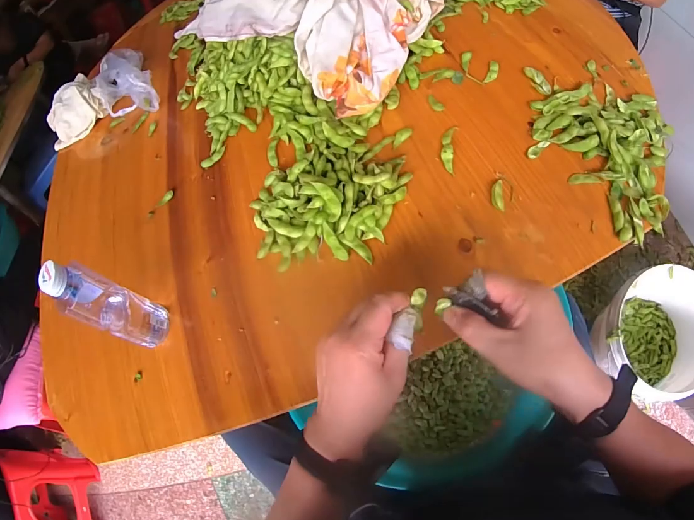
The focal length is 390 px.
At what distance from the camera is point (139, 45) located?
0.83 metres

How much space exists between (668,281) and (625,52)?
0.58 m

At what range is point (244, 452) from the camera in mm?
517

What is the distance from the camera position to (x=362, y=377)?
28.6 cm

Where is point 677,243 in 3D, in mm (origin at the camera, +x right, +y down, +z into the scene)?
(1188, -28, 1035)

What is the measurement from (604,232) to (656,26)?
0.93m

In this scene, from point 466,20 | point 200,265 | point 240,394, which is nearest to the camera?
point 240,394

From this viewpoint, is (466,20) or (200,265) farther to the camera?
(466,20)

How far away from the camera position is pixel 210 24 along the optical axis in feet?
1.70

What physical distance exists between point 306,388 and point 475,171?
0.999 feet

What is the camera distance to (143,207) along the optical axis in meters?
0.55

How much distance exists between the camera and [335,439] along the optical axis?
0.29m

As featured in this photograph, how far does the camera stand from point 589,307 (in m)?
1.02

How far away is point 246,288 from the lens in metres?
0.45

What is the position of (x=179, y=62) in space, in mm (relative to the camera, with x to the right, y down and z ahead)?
(-380, -397, 697)

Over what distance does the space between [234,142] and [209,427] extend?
0.39 metres

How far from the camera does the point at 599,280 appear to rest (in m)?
1.07

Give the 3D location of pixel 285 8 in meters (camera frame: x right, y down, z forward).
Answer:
(-0.103, -0.335, 0.447)

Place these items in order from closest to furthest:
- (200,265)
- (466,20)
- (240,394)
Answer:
(240,394), (200,265), (466,20)

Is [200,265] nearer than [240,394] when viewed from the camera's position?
No

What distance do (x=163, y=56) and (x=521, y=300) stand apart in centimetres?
88.7

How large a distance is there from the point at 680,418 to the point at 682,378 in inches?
12.89
